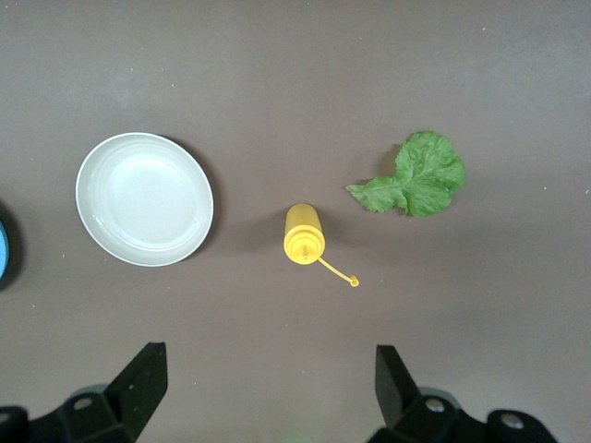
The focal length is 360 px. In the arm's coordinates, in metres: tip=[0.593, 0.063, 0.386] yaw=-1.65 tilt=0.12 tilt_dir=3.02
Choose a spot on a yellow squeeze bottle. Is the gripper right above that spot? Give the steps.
Yellow squeeze bottle: at (305, 244)
Where the gripper would land: (289, 203)
Offset right in the picture ≈ 0.020 m
Offset up in the picture ≈ -0.019 m
Picture right, in the arm's axes = (cos(yaw), sin(yaw)) = (cos(-1.65), sin(-1.65)) = (-0.079, -0.997)
Picture up, in the arm's axes = (-sin(yaw), cos(yaw)) = (0.997, -0.079)
Move = offset right × picture right + offset up × picture up = 0.020 × (-0.079, -0.997) + (-0.019) × (0.997, -0.079) = (-0.021, -0.018) m
New position = tip + move = (0.593, 0.063) + (-0.021, -0.018) = (0.572, 0.045) m
Distance to move = √((-0.021)² + (-0.018)²) = 0.028 m
Lined up (within 0.02 m)? 0.028 ≥ 0.02, so no
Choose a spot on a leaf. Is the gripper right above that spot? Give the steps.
Leaf: at (426, 182)
Where the gripper would land: (289, 203)
Offset right in the picture ≈ 0.200 m
Offset up in the picture ≈ 0.032 m
Picture right, in the arm's axes = (cos(yaw), sin(yaw)) = (cos(-1.65), sin(-1.65)) = (-0.079, -0.997)
Picture up, in the arm's axes = (-sin(yaw), cos(yaw)) = (0.997, -0.079)
Move = offset right × picture right + offset up × picture up = 0.200 × (-0.079, -0.997) + 0.032 × (0.997, -0.079) = (0.016, -0.202) m
New position = tip + move = (0.593, 0.063) + (0.016, -0.202) = (0.609, -0.139) m
Distance to move = √(0.016² + (-0.202)²) = 0.203 m
Lined up (within 0.02 m)? 0.203 ≥ 0.02, so no
